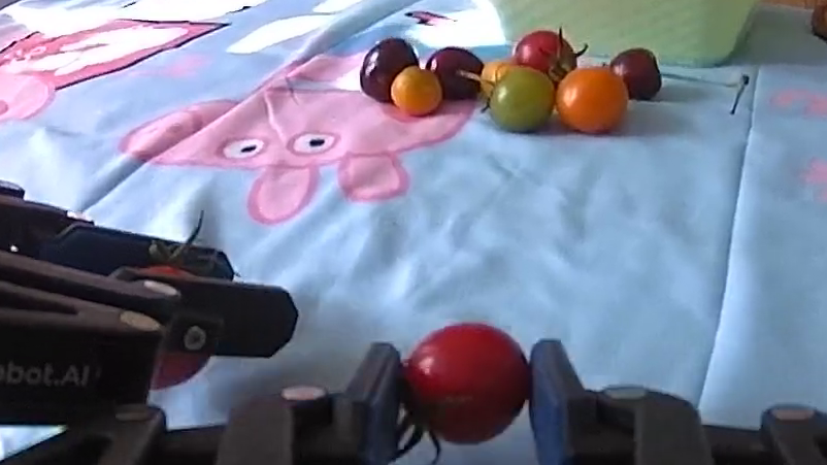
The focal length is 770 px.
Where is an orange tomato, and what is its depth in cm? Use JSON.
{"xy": [590, 101], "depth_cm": 30.6}
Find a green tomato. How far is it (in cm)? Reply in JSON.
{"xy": [521, 101], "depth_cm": 31.3}
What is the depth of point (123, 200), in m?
0.291
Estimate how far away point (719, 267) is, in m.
0.224
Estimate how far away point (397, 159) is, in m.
0.307
